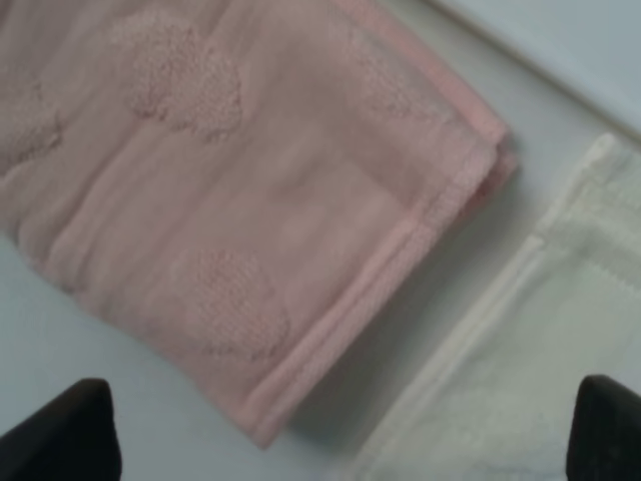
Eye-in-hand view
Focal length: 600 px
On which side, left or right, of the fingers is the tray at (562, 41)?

Hmm, right.

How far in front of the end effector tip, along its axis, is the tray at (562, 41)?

Around 9.6 cm forward.

